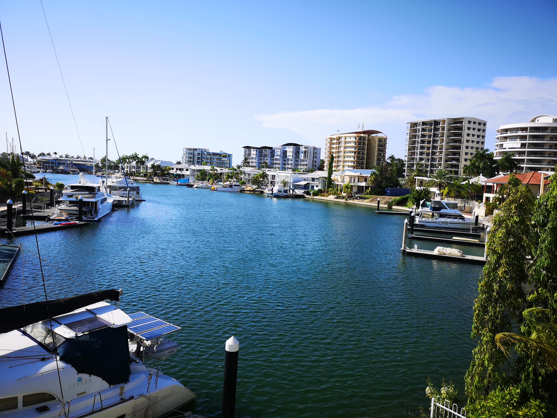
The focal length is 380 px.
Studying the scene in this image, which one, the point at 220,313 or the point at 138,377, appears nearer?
the point at 138,377

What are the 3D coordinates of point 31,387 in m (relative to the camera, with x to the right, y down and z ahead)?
(-6.03, 4.35, 9.18)

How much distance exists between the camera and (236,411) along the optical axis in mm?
12367

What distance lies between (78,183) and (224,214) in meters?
23.8

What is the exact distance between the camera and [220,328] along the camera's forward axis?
18.5 metres

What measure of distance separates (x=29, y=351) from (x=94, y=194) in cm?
4722

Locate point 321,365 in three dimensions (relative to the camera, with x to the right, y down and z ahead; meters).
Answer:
(1.80, 6.50, 15.62)

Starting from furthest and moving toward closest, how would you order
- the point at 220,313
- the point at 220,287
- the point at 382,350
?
the point at 220,287 > the point at 220,313 > the point at 382,350

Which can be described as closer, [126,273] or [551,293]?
[551,293]

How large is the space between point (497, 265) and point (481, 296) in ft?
3.08

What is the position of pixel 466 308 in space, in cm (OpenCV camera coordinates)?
(1154, 613, 2314)

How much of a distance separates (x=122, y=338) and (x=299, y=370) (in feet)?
24.1

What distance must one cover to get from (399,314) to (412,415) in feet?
31.8

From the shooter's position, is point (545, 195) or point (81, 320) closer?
point (545, 195)

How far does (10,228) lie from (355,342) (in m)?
34.6

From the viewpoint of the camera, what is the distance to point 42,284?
23250 millimetres

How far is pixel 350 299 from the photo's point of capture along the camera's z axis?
947 inches

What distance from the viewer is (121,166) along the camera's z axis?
79.9 m

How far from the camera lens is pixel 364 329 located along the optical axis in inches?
765

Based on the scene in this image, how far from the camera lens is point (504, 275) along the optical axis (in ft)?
29.8

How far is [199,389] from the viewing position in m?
13.3

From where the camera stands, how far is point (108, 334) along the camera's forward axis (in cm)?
1077

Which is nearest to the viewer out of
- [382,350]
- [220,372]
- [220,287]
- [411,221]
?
[220,372]
